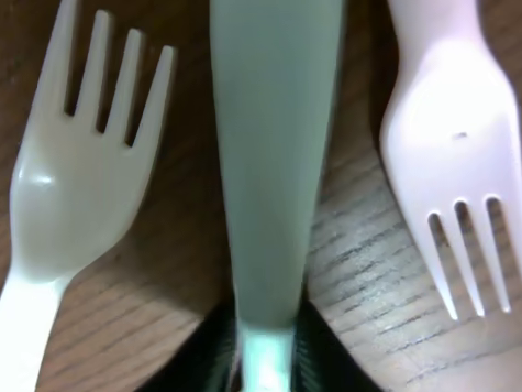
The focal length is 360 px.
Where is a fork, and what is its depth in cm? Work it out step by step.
Position in the image: (450, 130)
Edge pixels: (384, 163), (521, 149)
Span in pixels = sqrt((521 - 384)**2 + (163 - 149)**2) = 138 px
Actual span ~ 2.9 cm
Depth = focal length * actual span / span in pixels = 360 * 2.9 / 138 = 7.6 cm
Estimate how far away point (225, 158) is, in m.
0.076
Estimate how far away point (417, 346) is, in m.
0.100
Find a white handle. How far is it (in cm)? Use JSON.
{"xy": [3, 374], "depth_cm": 10.5}
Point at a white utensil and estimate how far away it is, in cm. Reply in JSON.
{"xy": [274, 37], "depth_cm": 6.5}
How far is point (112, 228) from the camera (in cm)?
8.4
